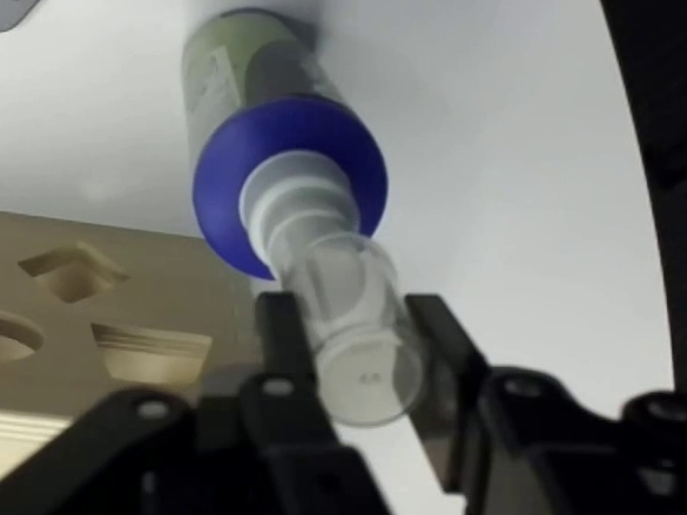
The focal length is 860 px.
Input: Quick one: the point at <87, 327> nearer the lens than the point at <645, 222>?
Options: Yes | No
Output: Yes
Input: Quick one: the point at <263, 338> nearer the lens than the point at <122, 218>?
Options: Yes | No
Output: Yes
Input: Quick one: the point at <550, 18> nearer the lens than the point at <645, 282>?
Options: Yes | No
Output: Yes
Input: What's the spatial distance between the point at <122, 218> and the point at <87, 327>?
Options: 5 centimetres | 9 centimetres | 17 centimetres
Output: 9 centimetres
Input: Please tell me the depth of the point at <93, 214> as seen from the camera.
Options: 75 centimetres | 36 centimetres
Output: 36 centimetres
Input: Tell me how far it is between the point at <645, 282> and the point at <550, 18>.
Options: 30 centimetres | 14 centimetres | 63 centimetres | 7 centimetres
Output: 14 centimetres
